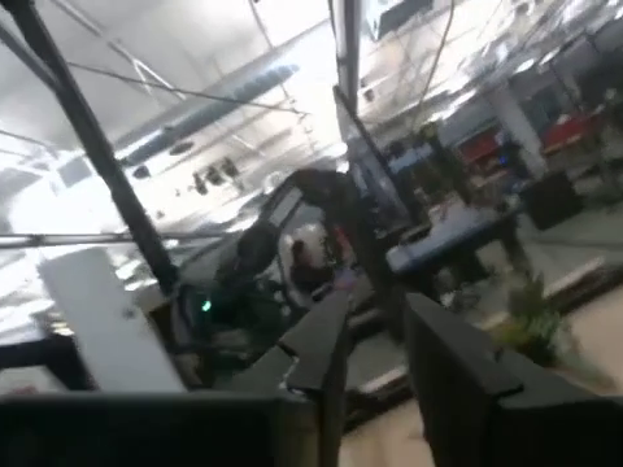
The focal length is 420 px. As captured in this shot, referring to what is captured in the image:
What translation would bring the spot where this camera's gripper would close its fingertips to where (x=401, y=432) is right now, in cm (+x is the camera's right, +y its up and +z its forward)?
(12.6, -29.6, 54.7)

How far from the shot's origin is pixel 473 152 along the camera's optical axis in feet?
15.89

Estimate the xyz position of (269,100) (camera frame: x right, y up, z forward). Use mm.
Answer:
(-404, 1297, 4154)

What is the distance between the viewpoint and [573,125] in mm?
4450

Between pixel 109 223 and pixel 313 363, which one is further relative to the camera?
pixel 109 223

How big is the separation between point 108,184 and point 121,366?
417.6cm

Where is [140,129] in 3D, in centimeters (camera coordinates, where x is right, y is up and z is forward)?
(-154.1, 94.7, 392.0)

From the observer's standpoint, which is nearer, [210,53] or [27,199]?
[210,53]

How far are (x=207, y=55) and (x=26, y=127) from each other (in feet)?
4.77

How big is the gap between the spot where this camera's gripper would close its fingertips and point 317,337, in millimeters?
35

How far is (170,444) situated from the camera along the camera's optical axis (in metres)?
0.04

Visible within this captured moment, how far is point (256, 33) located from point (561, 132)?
343.2cm

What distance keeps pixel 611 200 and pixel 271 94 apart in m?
3.85

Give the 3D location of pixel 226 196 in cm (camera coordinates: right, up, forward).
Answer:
(-91.6, 40.1, 466.1)

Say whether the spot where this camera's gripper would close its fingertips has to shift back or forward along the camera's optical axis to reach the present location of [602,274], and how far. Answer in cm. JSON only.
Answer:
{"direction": "forward", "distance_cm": 63.2}

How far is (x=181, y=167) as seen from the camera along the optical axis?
15.010 ft

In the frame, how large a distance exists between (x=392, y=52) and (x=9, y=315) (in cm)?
472.5

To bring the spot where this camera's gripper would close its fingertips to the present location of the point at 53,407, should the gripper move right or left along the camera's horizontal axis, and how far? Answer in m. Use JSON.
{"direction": "left", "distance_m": 0.039}

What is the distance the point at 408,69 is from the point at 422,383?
4.65 metres

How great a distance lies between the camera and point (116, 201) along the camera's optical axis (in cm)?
79.8

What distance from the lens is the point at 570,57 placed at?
4.33 m

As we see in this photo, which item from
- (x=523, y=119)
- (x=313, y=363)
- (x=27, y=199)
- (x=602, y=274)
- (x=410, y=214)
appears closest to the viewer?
(x=313, y=363)

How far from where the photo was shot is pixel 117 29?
2818 mm

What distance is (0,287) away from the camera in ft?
14.46

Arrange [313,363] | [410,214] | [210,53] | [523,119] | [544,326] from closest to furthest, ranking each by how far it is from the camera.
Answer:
[313,363], [544,326], [410,214], [210,53], [523,119]

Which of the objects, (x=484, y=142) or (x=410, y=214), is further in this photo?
(x=484, y=142)

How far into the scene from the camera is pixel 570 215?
15.151 feet
